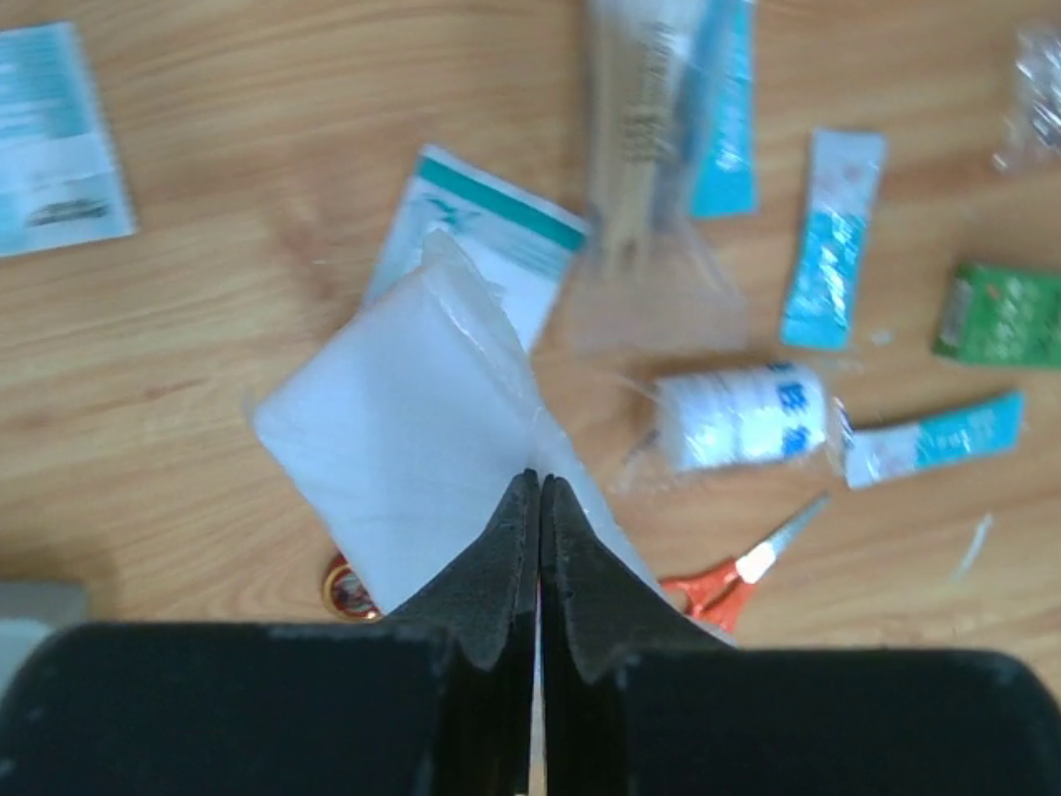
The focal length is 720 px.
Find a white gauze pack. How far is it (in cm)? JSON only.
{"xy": [403, 427], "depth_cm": 15.2}
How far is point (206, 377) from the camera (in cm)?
23.5
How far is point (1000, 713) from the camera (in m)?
0.032
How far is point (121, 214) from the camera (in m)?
0.217
